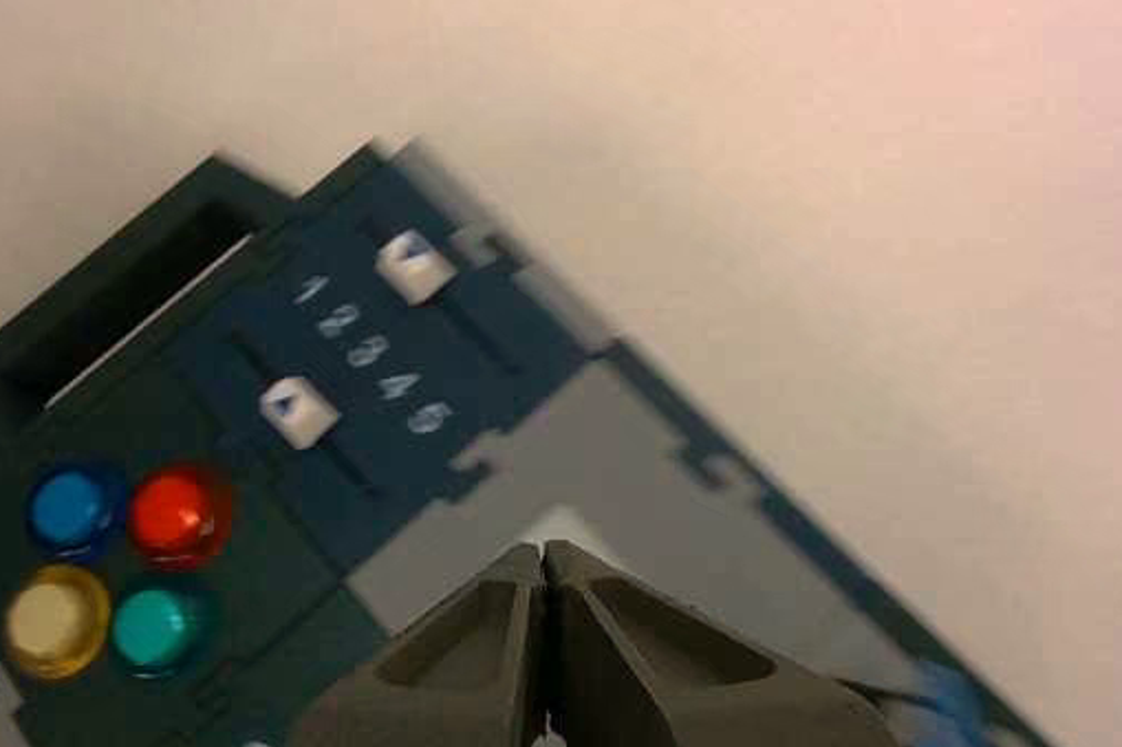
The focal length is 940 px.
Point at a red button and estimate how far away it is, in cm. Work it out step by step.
Pixel: (181, 501)
Endpoints: (180, 466), (180, 569)
Span in the image = 569 - 466 = 103 px
True span ≈ 3.0 cm
Distance = focal length * true span / span in the image = 940 * 3.0 / 103 = 27.4 cm
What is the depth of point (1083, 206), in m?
0.362
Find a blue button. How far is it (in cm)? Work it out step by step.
Pixel: (71, 507)
Endpoints: (29, 510), (111, 510)
Span in the image = 111 - 29 = 82 px
True span ≈ 2.5 cm
Distance = focal length * true span / span in the image = 940 * 2.5 / 82 = 28.7 cm
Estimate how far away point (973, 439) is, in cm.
34.1
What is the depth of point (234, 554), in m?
0.276
